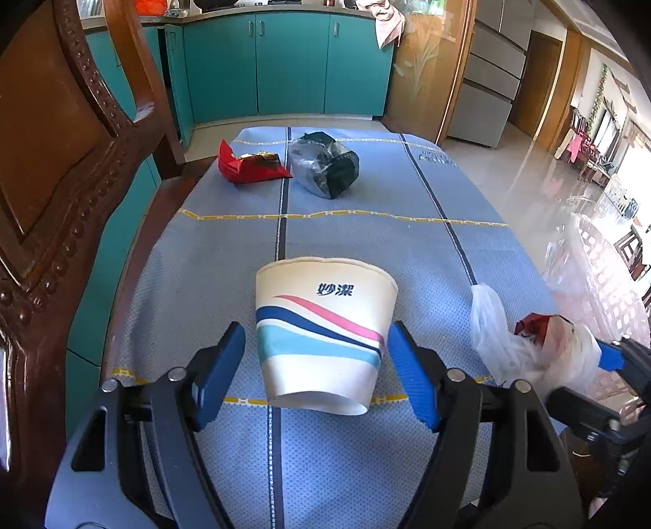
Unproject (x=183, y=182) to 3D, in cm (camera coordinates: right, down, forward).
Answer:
(-16.1, -9.7, 26.5)

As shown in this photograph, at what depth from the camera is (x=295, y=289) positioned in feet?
0.437

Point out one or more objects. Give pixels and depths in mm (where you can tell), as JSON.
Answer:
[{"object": "white paper cup", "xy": [322, 317], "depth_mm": 122}, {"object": "red wrapper", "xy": [247, 164], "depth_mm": 225}, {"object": "carved wooden chair", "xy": [61, 163]}, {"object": "blue tablecloth", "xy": [366, 236], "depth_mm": 208}]

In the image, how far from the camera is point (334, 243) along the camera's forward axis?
0.201m

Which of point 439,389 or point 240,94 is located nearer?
point 439,389

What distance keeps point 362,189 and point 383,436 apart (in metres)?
0.222

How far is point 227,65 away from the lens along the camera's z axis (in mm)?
1036

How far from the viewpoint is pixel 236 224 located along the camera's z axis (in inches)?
8.36

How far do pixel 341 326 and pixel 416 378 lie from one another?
0.159 feet

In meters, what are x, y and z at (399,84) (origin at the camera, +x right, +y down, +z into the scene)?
(0.518, -1.093, 1.185)

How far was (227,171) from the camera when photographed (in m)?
0.226

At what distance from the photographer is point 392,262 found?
0.627 ft

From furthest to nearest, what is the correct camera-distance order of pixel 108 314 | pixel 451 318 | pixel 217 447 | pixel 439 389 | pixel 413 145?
pixel 108 314 > pixel 413 145 > pixel 451 318 > pixel 217 447 > pixel 439 389

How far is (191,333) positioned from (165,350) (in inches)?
0.89

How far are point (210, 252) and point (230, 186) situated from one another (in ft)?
0.299

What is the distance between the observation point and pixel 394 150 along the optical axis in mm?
303

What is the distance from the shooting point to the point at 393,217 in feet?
0.736

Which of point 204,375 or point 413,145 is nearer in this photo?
point 204,375
